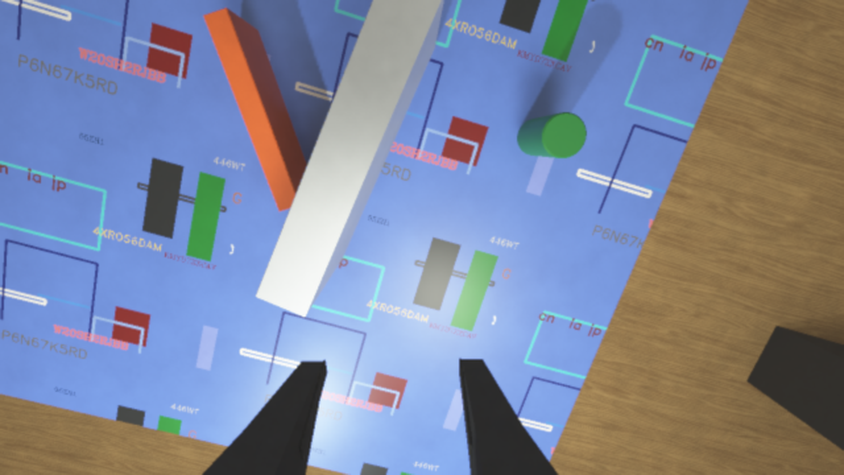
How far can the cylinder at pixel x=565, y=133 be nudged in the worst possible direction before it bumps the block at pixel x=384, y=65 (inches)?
3.8
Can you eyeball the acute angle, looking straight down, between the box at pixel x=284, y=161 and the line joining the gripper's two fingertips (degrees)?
74
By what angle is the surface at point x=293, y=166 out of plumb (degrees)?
1
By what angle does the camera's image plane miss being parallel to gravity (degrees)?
77
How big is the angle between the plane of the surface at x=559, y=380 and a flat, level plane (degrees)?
0
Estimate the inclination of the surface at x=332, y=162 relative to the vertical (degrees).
90
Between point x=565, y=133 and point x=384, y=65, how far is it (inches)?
5.6
